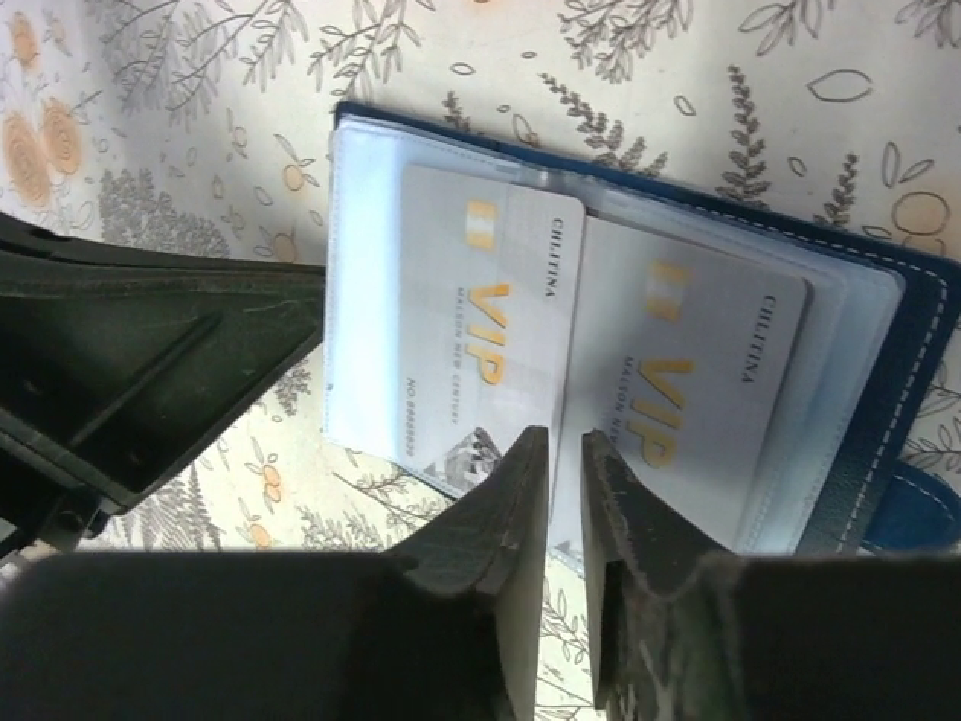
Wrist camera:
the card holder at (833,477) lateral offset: right 2.2 inches
